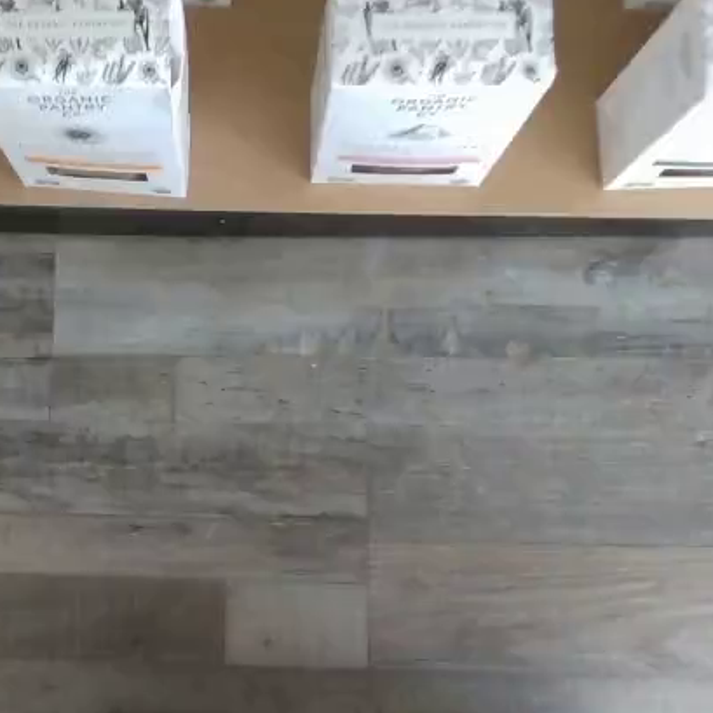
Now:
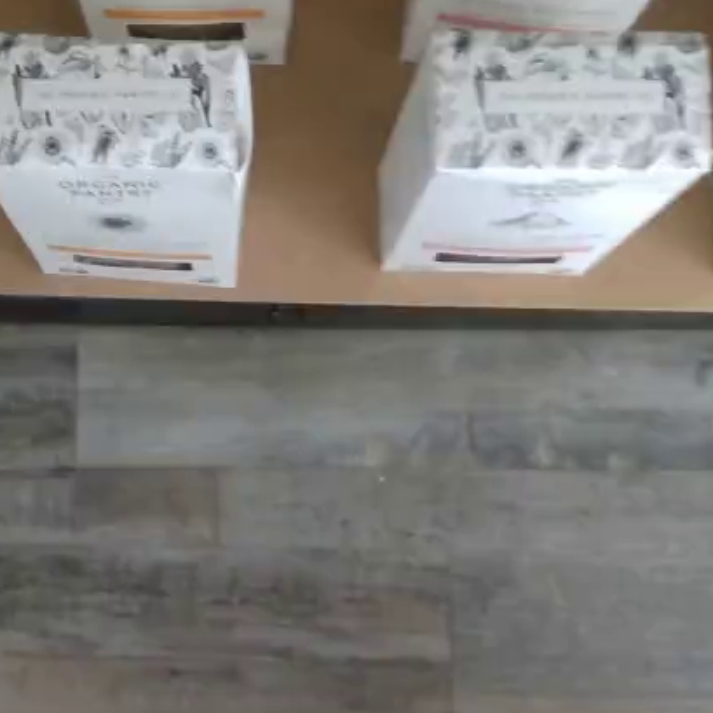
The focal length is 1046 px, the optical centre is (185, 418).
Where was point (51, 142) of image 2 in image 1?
[21, 62]
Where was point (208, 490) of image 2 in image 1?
[165, 376]
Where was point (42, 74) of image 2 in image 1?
[14, 7]
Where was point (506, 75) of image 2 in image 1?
[389, 8]
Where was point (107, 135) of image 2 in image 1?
[66, 57]
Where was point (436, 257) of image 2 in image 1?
[352, 168]
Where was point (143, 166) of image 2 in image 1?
[96, 83]
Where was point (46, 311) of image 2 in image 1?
[26, 221]
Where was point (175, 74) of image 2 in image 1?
[121, 7]
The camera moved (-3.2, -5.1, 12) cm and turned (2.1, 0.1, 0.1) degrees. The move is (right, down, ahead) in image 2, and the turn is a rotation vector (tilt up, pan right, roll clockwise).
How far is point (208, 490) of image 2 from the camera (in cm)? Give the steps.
In image 1: (165, 376)
Lens distortion: small
With the camera's turn undone = (165, 376) rotated by (-2.1, -0.1, -0.1) degrees = (163, 414)
Disparity in y = 414 - 490 = -76 px
Pixels from centre = 414 - 418 = -4 px
Depth = (focal length * move down - pixels from centre * move ahead) / disparity = (1046 * (-5.1) - (-4) * 12) / (-76) = (-5334.6 - (-48)) / (-76) = -5286.6 / (-76) = 69.6 cm
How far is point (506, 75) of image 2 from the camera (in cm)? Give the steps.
In image 1: (389, 8)
Lens distortion: small
With the camera's turn undone = (389, 8) rotated by (-2.1, -0.1, -0.1) degrees = (384, 51)
Disparity in x = 384 - 506 = -122 px
Pixels from centre = 384 - 185 = 199 px
Depth = (focal length * move right - pixels from centre * move ahead) / disparity = (1046 * (-3.2) - 199 * 12) / (-122) = (-3347.2 - 2388) / (-122) = -5735.2 / (-122) = 47.0 cm
